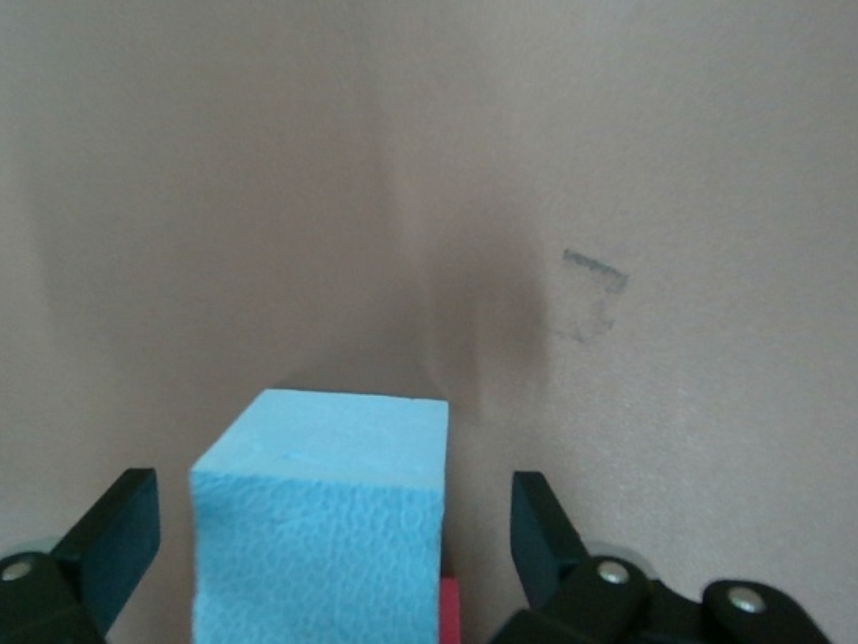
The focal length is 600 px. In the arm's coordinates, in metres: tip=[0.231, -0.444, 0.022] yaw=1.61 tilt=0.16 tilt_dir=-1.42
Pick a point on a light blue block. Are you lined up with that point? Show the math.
Light blue block: at (317, 495)
Going straight down, the gripper lands at: (334, 505)
Gap right in the image ~ 0.003 m
Gap up in the image ~ 0.016 m
Image right, in the arm's axes = (cos(yaw), sin(yaw)) = (cos(1.61), sin(1.61)) = (-0.039, 0.999)
Image up, in the arm's axes = (-sin(yaw), cos(yaw)) = (-0.999, -0.039)
Move = gap right * image right + gap up * image up = 0.003 * (-0.039, 0.999) + 0.016 * (-0.999, -0.039) = (-0.016, 0.002) m
New position = tip + move = (0.231, -0.444) + (-0.016, 0.002) = (0.215, -0.442) m
Distance to move = sqrt((-0.016)**2 + 0.002**2) = 0.016 m
Lined up (within 0.02 m)? 0.016 < 0.02, so yes
